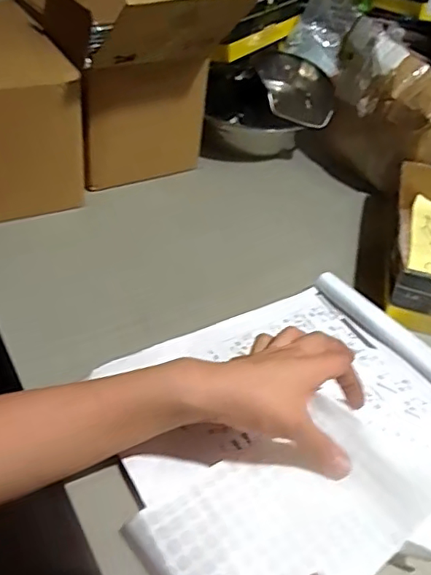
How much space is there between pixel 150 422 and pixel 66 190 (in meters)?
0.364

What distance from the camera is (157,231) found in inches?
27.94

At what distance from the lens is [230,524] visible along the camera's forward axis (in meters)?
0.392

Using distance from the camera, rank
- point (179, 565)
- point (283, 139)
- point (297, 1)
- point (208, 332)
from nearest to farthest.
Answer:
point (179, 565)
point (208, 332)
point (283, 139)
point (297, 1)

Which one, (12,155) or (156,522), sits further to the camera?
(12,155)

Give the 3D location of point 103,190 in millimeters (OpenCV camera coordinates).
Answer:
(-146, -127, 716)

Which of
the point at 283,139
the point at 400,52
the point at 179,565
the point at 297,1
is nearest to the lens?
the point at 179,565

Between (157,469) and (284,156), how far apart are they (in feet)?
1.784

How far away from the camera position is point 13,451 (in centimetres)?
37.6

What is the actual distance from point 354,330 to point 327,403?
0.129 m

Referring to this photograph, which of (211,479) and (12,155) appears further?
(12,155)

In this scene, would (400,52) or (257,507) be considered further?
(400,52)

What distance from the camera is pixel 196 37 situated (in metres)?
0.599

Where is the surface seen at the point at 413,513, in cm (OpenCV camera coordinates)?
(14.2, 16.1, 39.9)

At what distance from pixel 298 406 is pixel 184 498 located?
10.5 centimetres

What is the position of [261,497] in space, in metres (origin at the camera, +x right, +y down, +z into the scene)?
(0.034, 0.152, 0.408)

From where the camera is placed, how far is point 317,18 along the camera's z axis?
3.037 feet

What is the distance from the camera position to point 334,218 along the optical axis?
70.7 cm

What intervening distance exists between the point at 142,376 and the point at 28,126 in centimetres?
32.6

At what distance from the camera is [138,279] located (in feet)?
1.985

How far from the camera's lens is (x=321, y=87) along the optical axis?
837 millimetres

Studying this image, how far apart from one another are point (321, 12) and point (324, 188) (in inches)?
14.48

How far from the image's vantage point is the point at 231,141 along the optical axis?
2.532 ft
